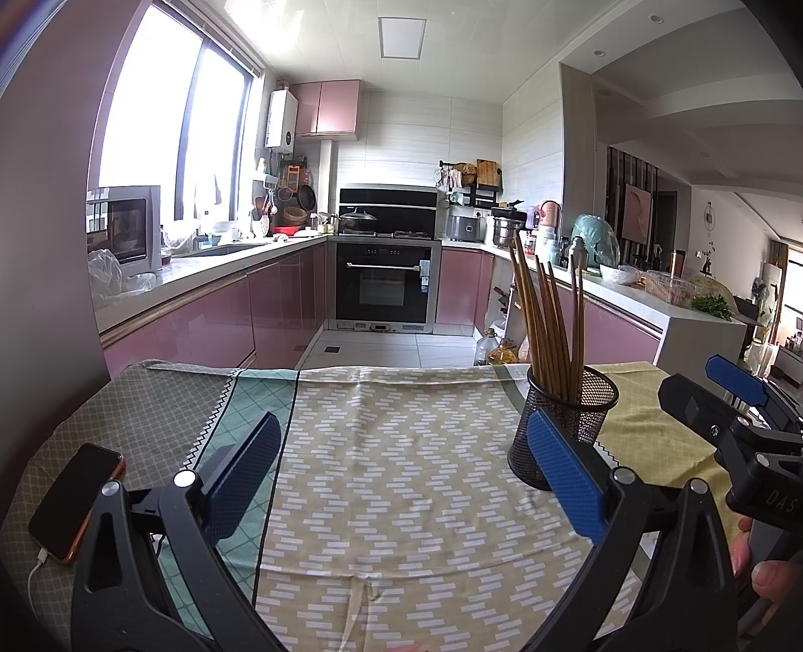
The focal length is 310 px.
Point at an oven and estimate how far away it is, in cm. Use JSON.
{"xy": [386, 279], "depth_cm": 245.5}
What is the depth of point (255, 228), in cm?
206.0
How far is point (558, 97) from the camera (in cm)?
141.9
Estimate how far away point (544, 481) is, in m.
0.23
